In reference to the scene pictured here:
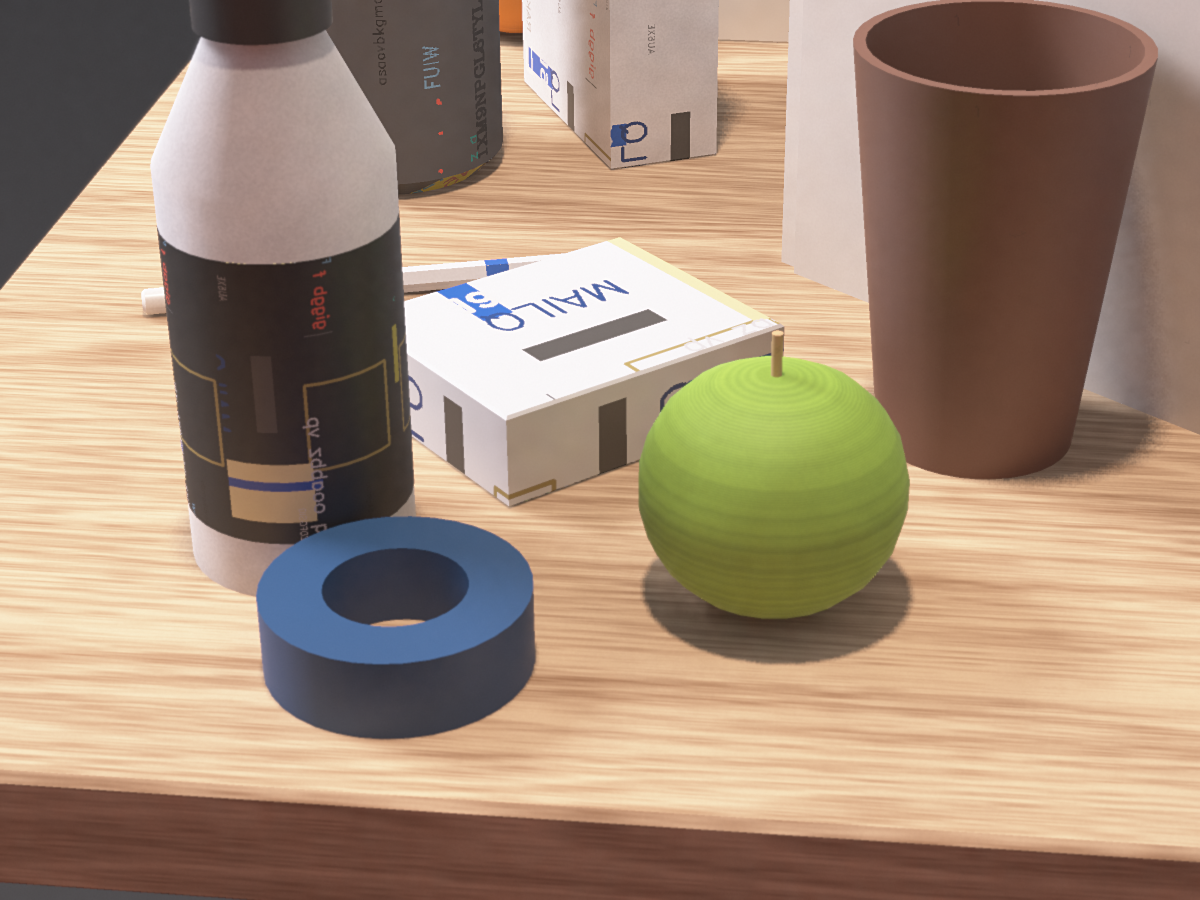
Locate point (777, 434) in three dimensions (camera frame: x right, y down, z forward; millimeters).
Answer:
(38, -3, 484)

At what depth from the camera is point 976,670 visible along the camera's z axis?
496 mm

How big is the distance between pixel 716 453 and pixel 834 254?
0.639 ft

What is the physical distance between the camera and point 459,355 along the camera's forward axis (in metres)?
0.577

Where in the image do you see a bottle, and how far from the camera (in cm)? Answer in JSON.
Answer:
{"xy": [281, 289], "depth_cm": 48.6}

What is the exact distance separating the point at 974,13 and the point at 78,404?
257mm

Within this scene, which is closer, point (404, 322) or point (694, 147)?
point (404, 322)

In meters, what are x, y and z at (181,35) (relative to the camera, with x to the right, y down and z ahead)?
(-0.672, -0.665, 3.641)

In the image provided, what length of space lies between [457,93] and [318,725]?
11.84 inches

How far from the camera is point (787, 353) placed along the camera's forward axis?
0.634 metres

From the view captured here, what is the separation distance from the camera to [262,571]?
0.521m

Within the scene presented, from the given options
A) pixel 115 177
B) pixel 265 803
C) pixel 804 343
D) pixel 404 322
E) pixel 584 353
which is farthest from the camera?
pixel 115 177

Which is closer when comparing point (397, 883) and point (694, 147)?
point (397, 883)

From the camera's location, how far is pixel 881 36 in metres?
0.559

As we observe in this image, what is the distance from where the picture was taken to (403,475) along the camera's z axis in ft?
1.734

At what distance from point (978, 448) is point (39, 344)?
0.267 metres

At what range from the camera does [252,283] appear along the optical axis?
48.5cm

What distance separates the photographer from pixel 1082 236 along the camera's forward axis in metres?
0.536
